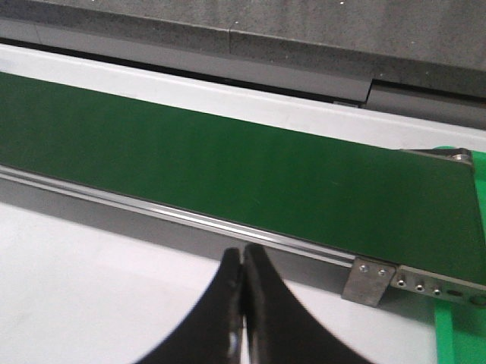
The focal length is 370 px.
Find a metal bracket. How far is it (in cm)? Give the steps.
Position in the image: (370, 277)
Opposite edges: (349, 275), (386, 288)
Size in pixels = sqrt((386 - 349)**2 + (288 - 275)**2) = 39 px
Real size ~ 3.2 cm
Depth = focal length * real size / size in pixels = 370 * 3.2 / 39 = 30.4 cm
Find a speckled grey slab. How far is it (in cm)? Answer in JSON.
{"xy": [421, 43], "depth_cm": 49.9}
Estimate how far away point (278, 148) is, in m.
0.397
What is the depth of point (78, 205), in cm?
42.9
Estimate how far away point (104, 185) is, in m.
0.361
